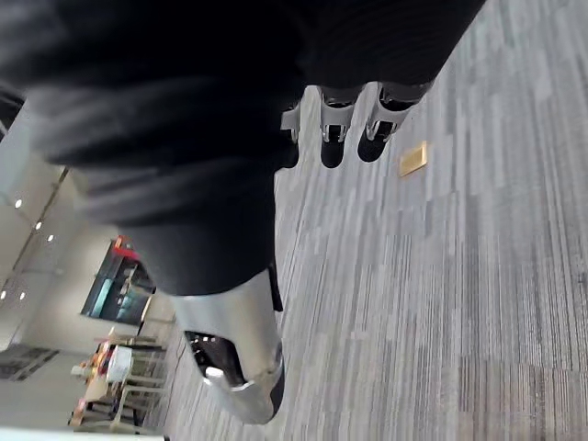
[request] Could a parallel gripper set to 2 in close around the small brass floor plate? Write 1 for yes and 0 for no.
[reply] 0
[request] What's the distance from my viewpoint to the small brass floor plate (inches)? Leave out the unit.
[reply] 39.3
